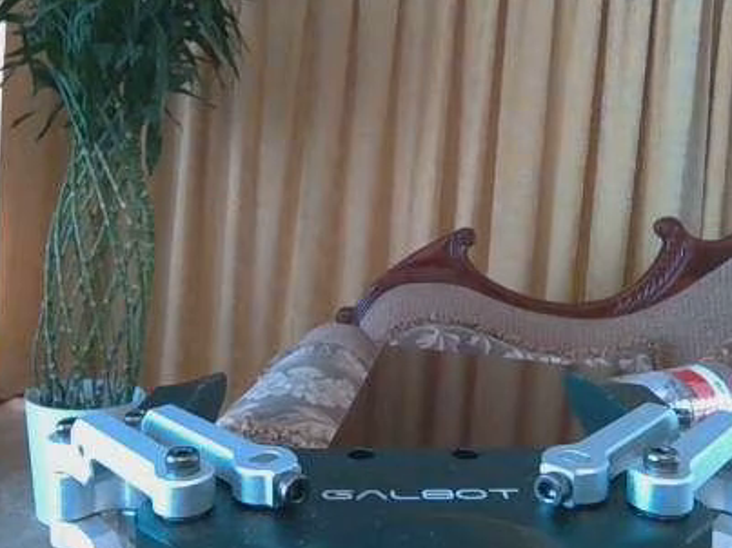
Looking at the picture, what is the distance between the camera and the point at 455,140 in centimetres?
250.5

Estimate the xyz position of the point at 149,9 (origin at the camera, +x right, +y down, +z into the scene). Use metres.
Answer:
(-0.572, -0.700, 1.832)

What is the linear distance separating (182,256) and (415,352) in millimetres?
1950

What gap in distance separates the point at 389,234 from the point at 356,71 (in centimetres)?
59.8

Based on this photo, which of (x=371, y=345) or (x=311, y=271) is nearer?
(x=371, y=345)

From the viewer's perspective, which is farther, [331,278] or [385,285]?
[331,278]

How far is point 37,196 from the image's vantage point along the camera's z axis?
270.1 cm

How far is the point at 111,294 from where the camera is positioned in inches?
81.37

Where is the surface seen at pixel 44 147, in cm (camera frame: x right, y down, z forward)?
(-122.5, -48.2, 267.2)

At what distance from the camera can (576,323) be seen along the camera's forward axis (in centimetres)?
195.4

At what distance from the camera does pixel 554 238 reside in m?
2.484

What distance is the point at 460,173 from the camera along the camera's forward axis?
2.509 m

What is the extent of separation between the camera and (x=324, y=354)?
5.340 ft

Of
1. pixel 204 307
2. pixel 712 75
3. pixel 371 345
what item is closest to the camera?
pixel 371 345

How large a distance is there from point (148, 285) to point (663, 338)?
1.426 metres

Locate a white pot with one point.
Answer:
(46, 463)

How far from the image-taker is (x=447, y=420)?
2.036 feet

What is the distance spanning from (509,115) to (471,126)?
136 millimetres
